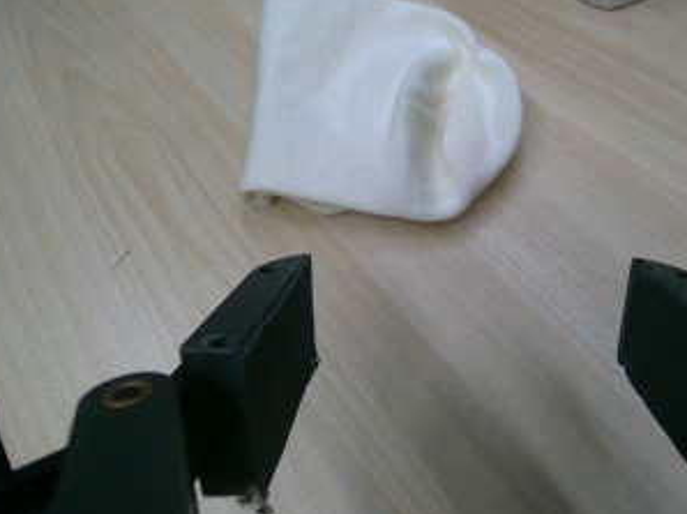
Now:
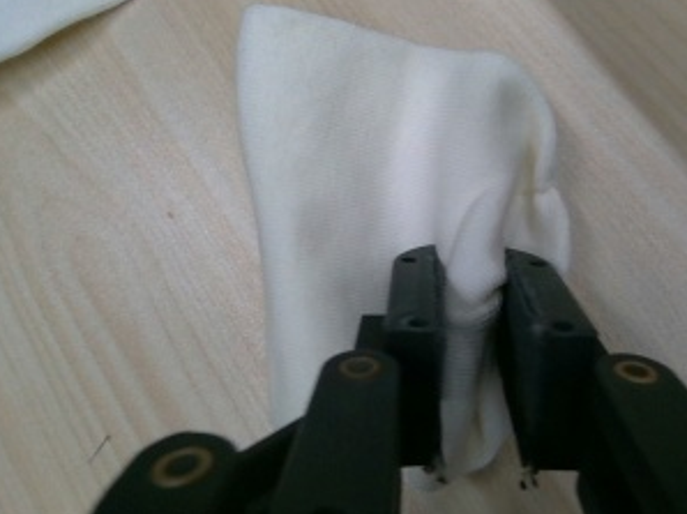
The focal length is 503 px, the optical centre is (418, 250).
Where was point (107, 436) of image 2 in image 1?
[127, 251]
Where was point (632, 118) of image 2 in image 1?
[479, 36]
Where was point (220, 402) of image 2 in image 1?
[212, 217]
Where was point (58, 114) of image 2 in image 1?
[118, 78]
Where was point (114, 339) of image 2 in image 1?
[140, 192]
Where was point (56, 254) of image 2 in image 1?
[106, 150]
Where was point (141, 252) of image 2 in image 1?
[165, 141]
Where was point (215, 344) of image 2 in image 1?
[212, 184]
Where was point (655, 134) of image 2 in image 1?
[494, 42]
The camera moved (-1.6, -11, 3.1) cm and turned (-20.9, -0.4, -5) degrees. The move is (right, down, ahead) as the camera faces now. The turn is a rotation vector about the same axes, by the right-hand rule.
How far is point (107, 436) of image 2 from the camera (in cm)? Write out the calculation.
In image 1: (127, 251)
Lens distortion: small
Without the rotation = (127, 251) rotated by (20.9, 0.4, 5) degrees = (118, 31)
Disparity in y = 31 - 436 = -405 px
Pixels from centre = 31 - 250 = -219 px
Depth = (focal length * move down - pixels from centre * move ahead) / disparity = (503 * (-11) - (-219) * 3.1) / (-405) = (-5533 - (-678.9)) / (-405) = -4854.1 / (-405) = 12.0 cm
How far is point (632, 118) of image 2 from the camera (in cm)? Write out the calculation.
In image 1: (479, 36)
Lens distortion: small
Without the rotation = (479, 36) rotated by (20.9, 0.4, 5) degrees = (533, -226)
Disparity in y = -226 - 118 = -344 px
Pixels from centre = -226 - 250 = -476 px
Depth = (focal length * move down - pixels from centre * move ahead) / disparity = (503 * (-11) - (-476) * 3.1) / (-344) = (-5533 - (-1475.6)) / (-344) = -4057.4 / (-344) = 11.8 cm
